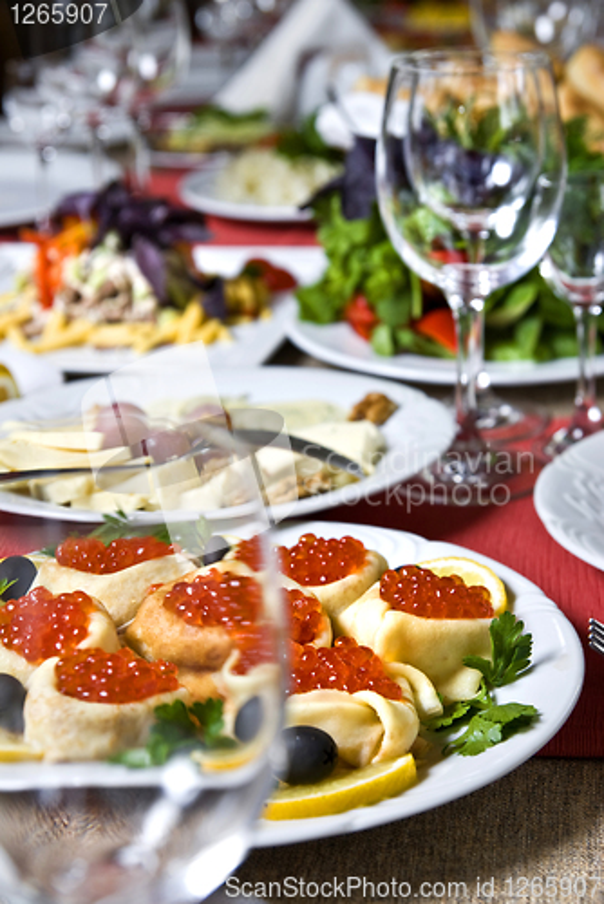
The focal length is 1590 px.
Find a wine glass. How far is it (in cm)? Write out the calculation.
Position in the image: (471, 214)
Edge pixels: (471, 51), (474, 503)
Apparent size = sqrt((474 - 471)**2 + (503 - 51)**2) = 452 px
Real size ~ 23.1 cm
Distance from the camera = focal length * real size / apparent size = 1590 * 23.1 / 452 = 81.3 cm
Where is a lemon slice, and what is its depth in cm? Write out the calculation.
Position in the image: (344, 791)
Edge pixels: (264, 812), (415, 771)
Apparent size = sqrt((415 - 264)**2 + (812 - 771)**2) = 156 px
Real size ~ 4.9 cm
Distance from the camera = focal length * real size / apparent size = 1590 * 4.9 / 156 = 49.9 cm
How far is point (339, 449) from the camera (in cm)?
78.2
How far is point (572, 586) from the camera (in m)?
0.69
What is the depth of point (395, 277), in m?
1.00
